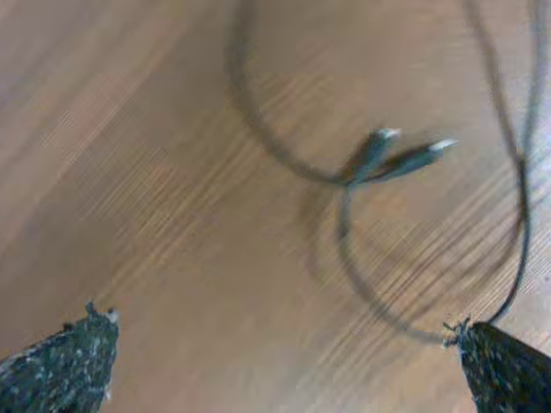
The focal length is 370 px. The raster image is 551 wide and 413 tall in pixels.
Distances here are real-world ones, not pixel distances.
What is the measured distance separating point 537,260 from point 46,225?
362mm

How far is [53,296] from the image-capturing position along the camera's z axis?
29.5cm

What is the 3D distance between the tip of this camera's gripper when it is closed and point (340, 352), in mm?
188

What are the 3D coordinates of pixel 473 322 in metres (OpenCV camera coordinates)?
(0.138, 0.081, 0.250)

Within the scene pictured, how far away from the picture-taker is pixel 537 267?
245 millimetres

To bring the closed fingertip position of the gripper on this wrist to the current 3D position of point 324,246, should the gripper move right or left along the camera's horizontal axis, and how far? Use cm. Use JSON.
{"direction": "right", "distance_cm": 3.1}

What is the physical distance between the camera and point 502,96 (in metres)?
0.248

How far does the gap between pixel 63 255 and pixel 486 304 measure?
1.028 ft

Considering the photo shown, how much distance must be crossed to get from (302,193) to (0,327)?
258mm

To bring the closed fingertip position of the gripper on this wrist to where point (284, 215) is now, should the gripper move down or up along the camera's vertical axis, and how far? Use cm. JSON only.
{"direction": "up", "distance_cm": 2.8}

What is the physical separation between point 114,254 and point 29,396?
0.767 feet

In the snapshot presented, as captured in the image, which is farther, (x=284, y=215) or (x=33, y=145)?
(x=33, y=145)

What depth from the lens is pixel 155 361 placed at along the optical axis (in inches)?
11.14

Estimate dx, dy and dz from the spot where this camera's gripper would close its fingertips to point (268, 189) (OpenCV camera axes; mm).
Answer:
(-10, -46, 176)

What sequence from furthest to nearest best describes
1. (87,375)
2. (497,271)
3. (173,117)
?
(173,117) → (497,271) → (87,375)

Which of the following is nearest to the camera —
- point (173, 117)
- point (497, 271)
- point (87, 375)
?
point (87, 375)

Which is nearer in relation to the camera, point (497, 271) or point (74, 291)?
point (497, 271)

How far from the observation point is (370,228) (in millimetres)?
261

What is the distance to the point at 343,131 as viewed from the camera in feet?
0.865

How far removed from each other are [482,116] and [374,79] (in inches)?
3.12

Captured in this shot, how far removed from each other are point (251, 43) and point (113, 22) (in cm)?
11.0

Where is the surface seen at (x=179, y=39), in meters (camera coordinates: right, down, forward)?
(-0.071, -0.125, 0.281)

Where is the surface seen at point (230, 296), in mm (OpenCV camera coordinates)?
(-33, 66, 275)

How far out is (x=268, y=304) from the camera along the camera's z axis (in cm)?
27.1

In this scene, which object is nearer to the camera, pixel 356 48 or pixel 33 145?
pixel 356 48

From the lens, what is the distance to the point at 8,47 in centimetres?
30.2

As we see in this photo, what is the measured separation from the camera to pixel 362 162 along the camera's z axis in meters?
0.262
